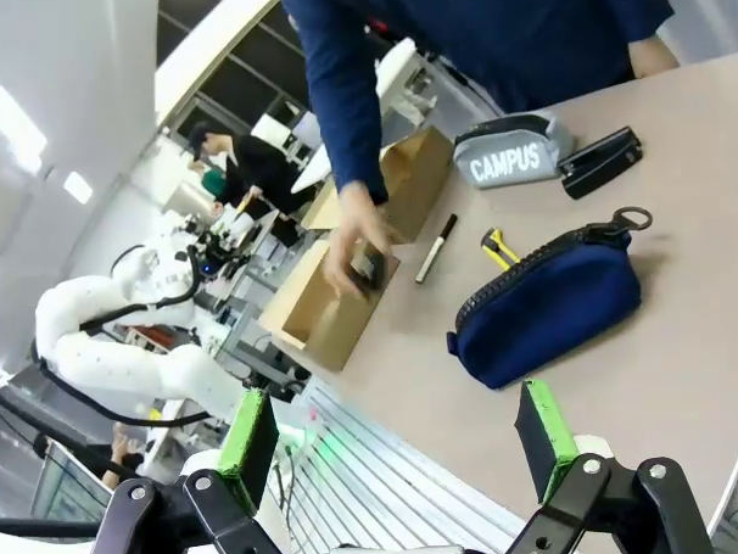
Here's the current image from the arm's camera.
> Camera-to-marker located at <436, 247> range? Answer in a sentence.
The camera's distance to the marker located at <436, 247> comes out to 29.5 in.
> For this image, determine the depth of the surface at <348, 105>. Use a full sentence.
The surface at <348, 105> has a depth from the camera of 27.6 in.
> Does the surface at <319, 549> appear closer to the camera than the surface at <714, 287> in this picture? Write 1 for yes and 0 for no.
0
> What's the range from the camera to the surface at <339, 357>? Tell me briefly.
The camera depth at the surface at <339, 357> is 31.1 in.
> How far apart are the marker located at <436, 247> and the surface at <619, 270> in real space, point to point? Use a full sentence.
Measured point to point, the marker located at <436, 247> and the surface at <619, 270> are 16.2 in apart.
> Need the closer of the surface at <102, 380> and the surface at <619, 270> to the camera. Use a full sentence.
From the camera's viewpoint, the closer of the surface at <102, 380> and the surface at <619, 270> is the surface at <619, 270>.
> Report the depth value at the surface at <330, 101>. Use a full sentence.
Along the camera's viewing axis, the surface at <330, 101> is 28.0 in out.
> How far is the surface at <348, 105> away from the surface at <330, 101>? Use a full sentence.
Measured in 3D, the distance from the surface at <348, 105> to the surface at <330, 101> is 1.4 in.
